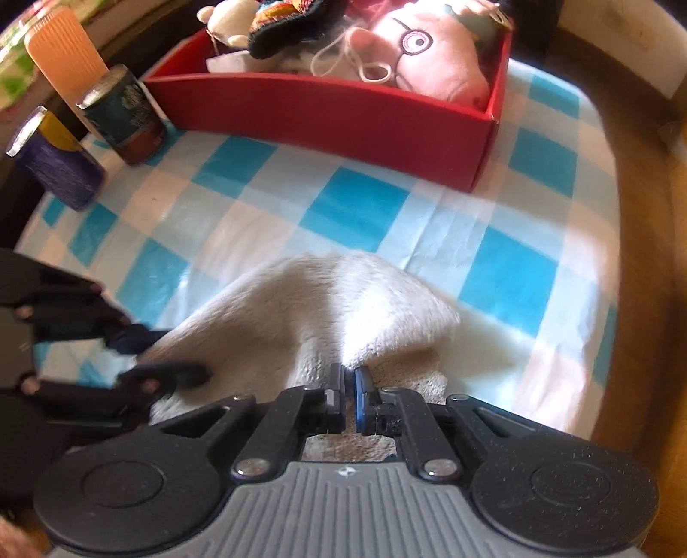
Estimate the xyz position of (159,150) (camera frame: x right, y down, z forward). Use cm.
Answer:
(-18.2, -14.4, 24.9)

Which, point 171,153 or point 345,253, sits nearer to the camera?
point 345,253

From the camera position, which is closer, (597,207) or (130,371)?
(130,371)

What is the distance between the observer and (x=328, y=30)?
0.167 meters

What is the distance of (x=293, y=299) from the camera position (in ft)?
0.569

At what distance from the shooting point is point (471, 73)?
0.143 meters

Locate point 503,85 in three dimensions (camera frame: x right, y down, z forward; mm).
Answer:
(94, -128, 144)

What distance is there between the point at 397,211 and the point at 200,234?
0.456 feet

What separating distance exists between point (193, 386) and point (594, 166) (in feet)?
1.111

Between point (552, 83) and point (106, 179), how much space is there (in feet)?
1.591

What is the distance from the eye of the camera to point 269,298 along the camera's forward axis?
0.556 ft

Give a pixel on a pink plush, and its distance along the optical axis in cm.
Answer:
[434,60], 14.5 cm

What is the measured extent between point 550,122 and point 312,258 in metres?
0.246

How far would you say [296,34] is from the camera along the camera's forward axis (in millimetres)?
166

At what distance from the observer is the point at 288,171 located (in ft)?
0.723

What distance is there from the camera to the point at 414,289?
0.159 meters

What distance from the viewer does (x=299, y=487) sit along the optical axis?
5.1 centimetres

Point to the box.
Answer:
(344,116)

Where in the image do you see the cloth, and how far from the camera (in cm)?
(318,301), 17.5 cm
